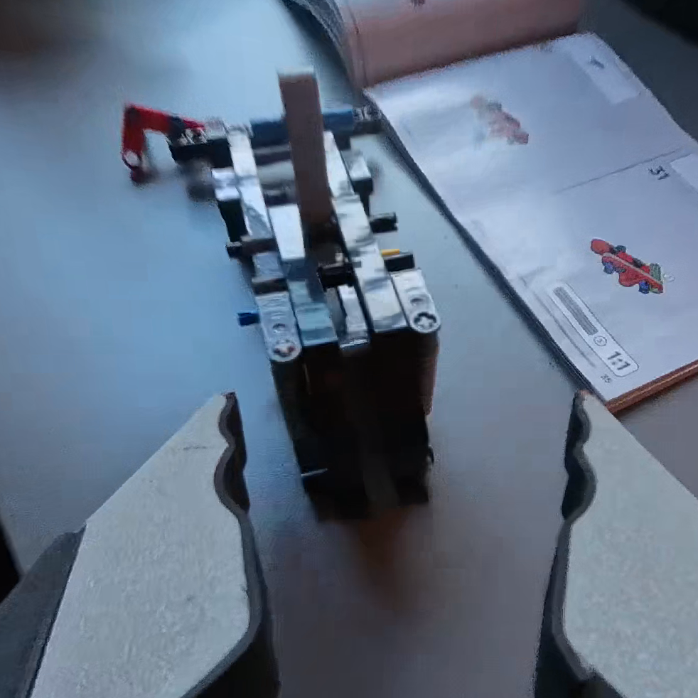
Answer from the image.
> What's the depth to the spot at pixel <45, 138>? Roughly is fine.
The camera is separated from the spot at pixel <45, 138> by 0.28 m.
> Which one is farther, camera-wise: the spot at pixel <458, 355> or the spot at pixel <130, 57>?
Of the spot at pixel <458, 355> and the spot at pixel <130, 57>, the one sitting further away is the spot at pixel <130, 57>.
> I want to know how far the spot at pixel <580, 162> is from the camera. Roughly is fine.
The spot at pixel <580, 162> sits 0.26 m from the camera.
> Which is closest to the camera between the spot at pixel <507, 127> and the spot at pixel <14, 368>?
Of the two, the spot at pixel <507, 127> and the spot at pixel <14, 368>, the one nearest the camera is the spot at pixel <14, 368>.
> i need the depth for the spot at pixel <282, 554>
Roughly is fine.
The spot at pixel <282, 554> is at a depth of 0.16 m.
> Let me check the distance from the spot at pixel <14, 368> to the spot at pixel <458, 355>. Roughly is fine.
The vector from the spot at pixel <14, 368> to the spot at pixel <458, 355> has a length of 0.15 m.
